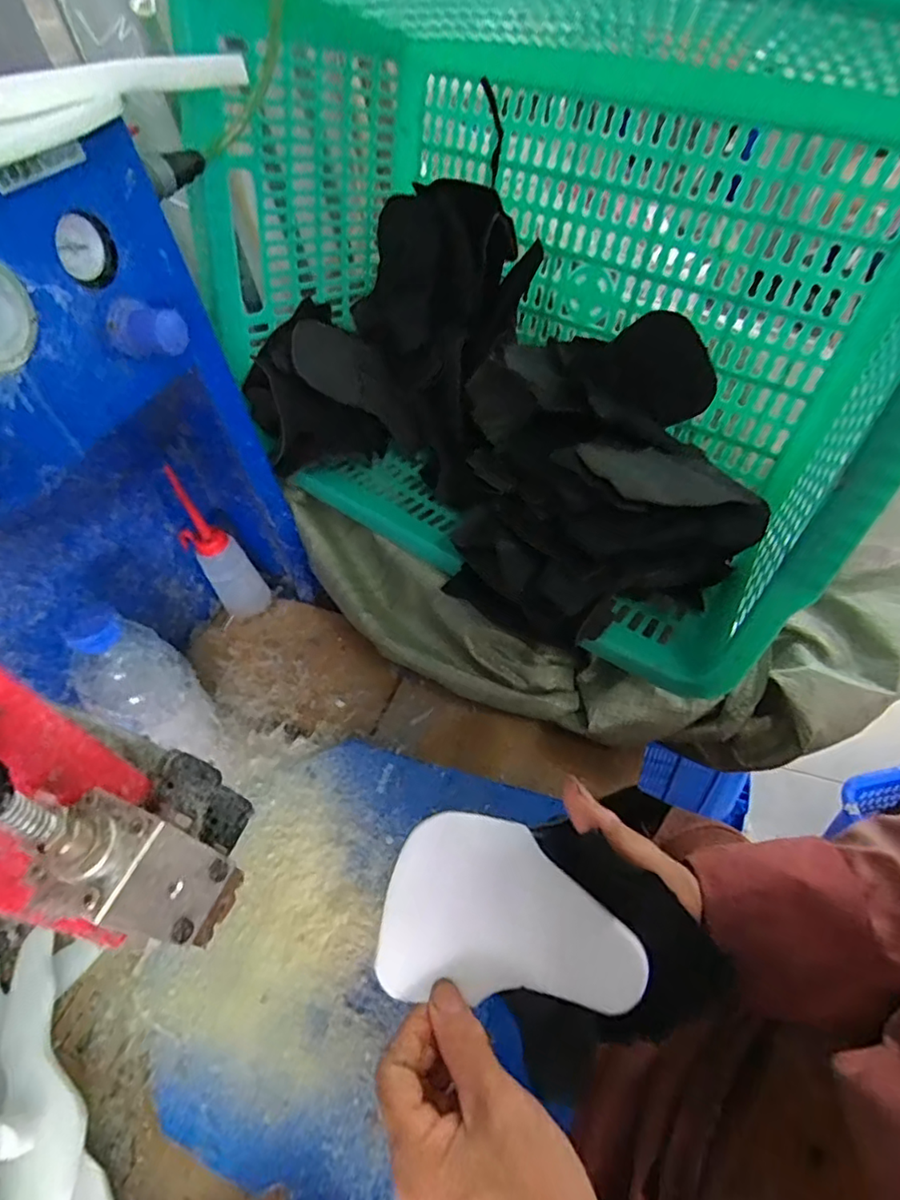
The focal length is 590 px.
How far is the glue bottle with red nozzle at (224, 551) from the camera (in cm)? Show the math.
Edge pixels: (164, 466), (262, 613)
True span ≈ 18.7 cm
Apparent span = √((262 − 164)² + (613 − 466)²) = 177 px
Distance = focal length × true span ÷ apparent span = 590 × 18.7 ÷ 177 = 62.3 cm
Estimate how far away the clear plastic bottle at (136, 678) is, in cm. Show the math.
Edge pixels: (81, 611), (226, 765)
True span ≈ 18.7 cm
Apparent span = √((226 − 81)² + (765 − 611)²) = 212 px
Distance = focal length × true span ÷ apparent span = 590 × 18.7 ÷ 212 = 52.0 cm
